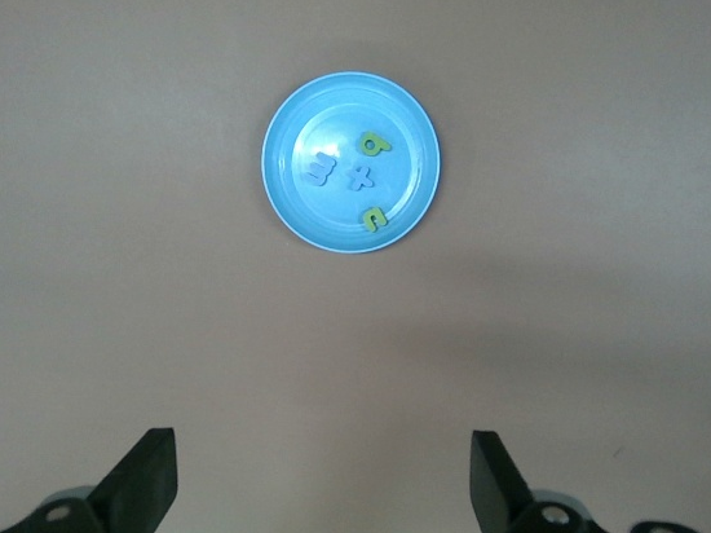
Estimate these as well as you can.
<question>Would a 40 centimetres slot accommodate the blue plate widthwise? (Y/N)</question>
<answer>Y</answer>
